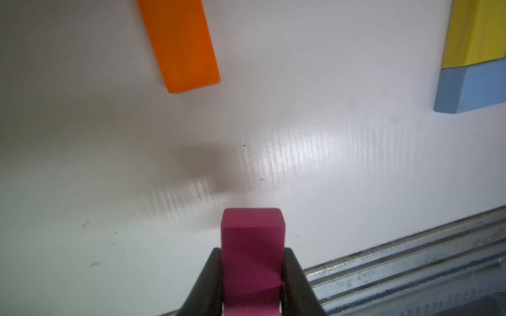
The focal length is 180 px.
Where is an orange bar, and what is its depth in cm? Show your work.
Pixel: (180, 40)
Edges: (152, 47), (209, 33)
Apparent span = √((209 - 152)² + (47 - 33)²) = 59 px
Physical span ≈ 2.9 cm
Distance from the camera = focal length × physical span / apparent span = 180 × 2.9 / 59 = 8.8 cm
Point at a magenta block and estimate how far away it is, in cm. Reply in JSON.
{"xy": [251, 227], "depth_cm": 8.0}
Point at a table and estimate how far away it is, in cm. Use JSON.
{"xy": [82, 164], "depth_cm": 11.1}
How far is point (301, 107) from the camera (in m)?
0.12
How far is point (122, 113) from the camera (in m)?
0.10
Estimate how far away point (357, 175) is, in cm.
14.3
